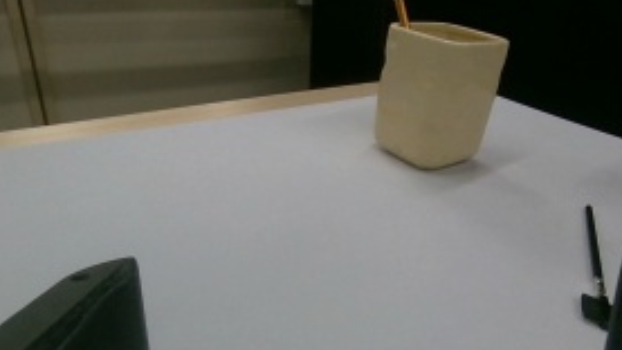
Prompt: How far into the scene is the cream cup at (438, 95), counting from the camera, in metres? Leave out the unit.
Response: 0.391

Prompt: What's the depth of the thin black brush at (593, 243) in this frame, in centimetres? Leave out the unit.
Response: 34.7

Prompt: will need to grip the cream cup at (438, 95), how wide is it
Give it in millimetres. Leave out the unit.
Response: 98

